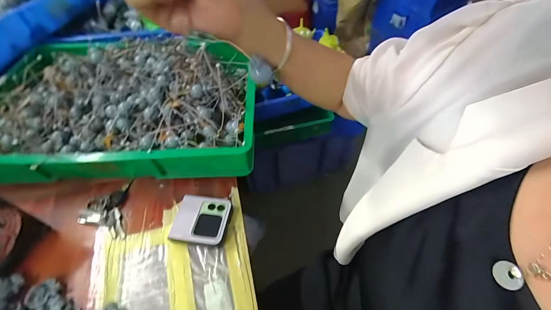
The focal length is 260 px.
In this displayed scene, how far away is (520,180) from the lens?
0.550ft

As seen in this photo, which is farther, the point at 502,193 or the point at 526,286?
the point at 502,193

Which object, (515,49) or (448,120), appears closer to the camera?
(515,49)

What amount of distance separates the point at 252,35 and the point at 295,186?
1.071 metres

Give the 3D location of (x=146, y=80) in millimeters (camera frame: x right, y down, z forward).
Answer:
(-256, -147, 508)

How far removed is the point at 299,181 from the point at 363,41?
1.507 metres

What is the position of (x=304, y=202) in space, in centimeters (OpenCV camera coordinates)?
(14.6, 24.0, 130.0)

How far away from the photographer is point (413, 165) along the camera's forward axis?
0.750 ft

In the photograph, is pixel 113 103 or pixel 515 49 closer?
pixel 515 49

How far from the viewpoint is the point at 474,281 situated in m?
0.182

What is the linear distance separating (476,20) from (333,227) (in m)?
1.159

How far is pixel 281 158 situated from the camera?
3.943ft

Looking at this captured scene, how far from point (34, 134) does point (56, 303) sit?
1.101 ft

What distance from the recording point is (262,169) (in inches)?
47.80

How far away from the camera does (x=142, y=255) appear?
0.403 m

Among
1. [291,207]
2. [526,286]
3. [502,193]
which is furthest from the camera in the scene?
[291,207]

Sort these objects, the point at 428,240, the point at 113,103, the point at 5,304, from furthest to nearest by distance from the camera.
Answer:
the point at 113,103, the point at 5,304, the point at 428,240

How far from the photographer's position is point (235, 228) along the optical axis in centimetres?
42.3

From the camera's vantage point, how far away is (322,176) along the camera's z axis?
129.6cm

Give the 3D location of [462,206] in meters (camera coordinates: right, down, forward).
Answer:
(0.141, 0.039, 0.192)

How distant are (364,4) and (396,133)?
202.7 cm

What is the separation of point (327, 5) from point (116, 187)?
2.223 meters

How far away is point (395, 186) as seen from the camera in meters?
0.239
